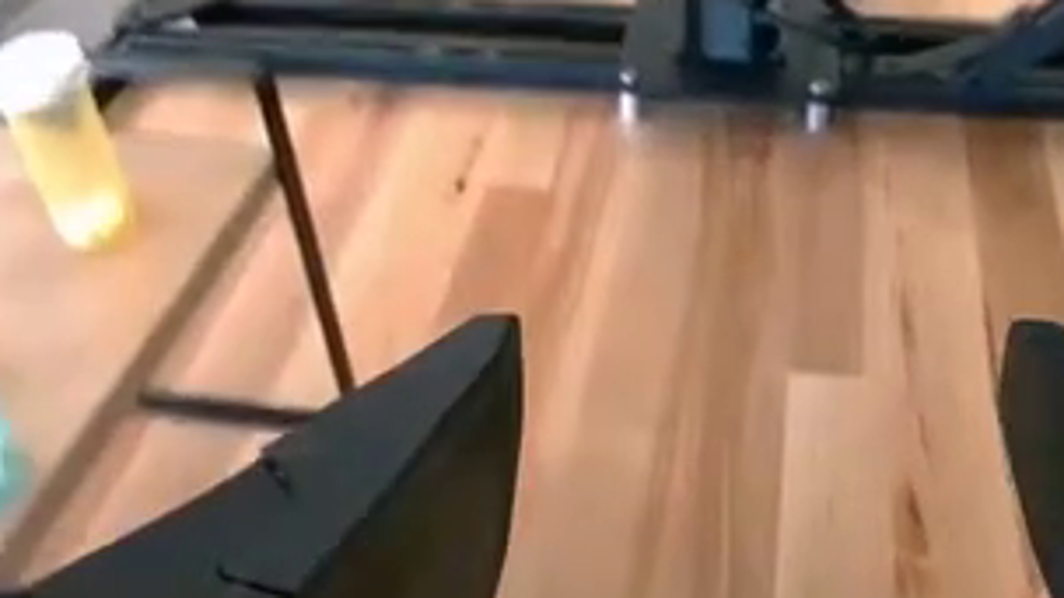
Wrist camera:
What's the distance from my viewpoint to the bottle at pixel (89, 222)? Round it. Looks like 35 centimeters.
